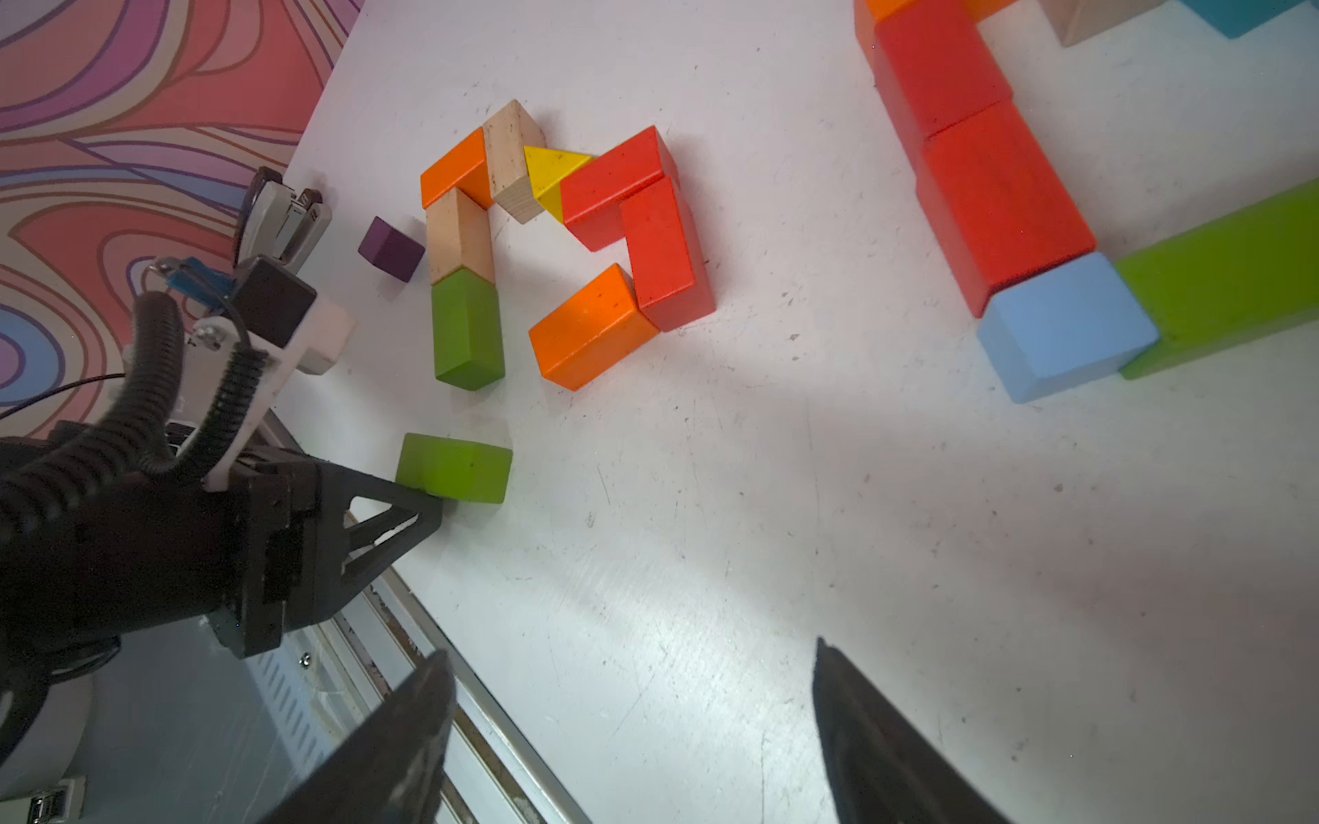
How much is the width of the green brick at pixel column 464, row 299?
Approximately 39 mm.
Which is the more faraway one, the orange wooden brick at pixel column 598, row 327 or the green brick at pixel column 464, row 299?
The green brick.
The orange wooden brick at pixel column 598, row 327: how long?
Approximately 59 mm.
